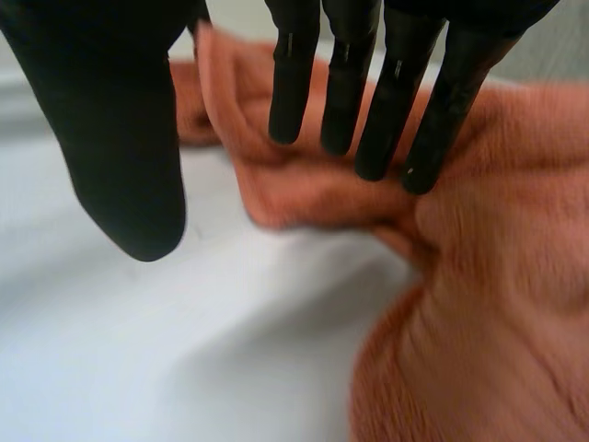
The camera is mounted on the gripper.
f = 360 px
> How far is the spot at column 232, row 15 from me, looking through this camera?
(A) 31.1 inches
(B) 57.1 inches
A
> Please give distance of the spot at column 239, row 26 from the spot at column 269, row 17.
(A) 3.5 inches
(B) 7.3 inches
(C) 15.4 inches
A
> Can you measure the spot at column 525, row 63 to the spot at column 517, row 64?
0.5 inches
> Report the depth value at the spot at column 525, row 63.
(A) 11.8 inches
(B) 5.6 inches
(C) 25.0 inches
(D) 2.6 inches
C
